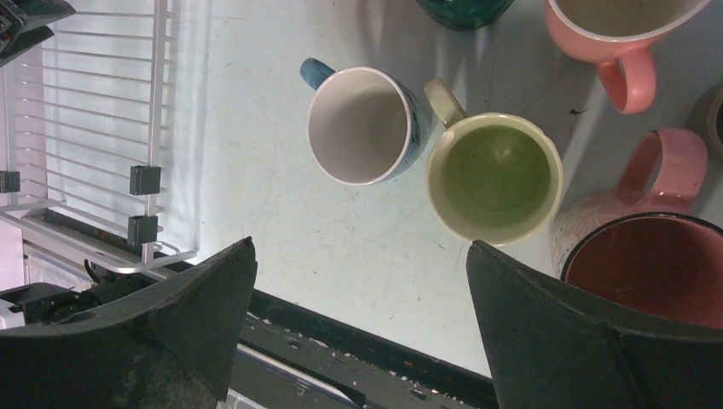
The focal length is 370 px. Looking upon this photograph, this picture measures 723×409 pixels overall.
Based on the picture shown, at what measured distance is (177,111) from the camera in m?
0.46

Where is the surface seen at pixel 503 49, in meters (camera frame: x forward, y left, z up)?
(0.305, -0.116, 0.129)

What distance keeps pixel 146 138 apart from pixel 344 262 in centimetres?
32.7

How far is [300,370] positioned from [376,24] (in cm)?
39.0

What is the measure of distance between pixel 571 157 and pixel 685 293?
12.0 cm

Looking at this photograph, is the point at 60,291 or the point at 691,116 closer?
the point at 691,116

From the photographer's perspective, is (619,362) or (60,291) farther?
(60,291)

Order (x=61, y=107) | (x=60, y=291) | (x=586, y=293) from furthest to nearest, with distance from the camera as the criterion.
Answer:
(x=61, y=107) → (x=60, y=291) → (x=586, y=293)

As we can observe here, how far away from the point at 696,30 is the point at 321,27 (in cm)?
30.3

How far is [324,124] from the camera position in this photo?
281 mm

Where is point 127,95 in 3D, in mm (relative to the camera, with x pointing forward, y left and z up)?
(496, 323, 150)

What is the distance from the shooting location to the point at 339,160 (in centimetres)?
28.5

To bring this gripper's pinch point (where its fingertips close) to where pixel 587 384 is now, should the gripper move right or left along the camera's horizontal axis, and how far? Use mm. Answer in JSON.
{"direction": "right", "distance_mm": 44}

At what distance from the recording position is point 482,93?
31.6cm

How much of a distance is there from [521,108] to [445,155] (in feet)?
0.31

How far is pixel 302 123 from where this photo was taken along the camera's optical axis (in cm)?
39.3

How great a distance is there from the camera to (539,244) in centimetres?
31.5

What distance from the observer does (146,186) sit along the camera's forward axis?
0.39m

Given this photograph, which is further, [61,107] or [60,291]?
[61,107]

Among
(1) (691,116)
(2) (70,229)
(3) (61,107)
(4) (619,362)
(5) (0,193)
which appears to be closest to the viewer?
(4) (619,362)

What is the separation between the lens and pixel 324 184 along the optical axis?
392 mm

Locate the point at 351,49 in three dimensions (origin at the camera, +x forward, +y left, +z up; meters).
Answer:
(0.358, 0.013, 0.151)

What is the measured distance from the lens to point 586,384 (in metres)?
0.07

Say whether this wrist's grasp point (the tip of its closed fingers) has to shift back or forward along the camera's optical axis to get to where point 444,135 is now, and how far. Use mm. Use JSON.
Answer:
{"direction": "forward", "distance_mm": 101}

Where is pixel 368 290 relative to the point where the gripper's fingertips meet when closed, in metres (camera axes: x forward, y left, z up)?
(0.239, -0.006, -0.074)

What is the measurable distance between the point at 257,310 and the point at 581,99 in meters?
0.41

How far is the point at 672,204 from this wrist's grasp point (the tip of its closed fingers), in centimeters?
16.3
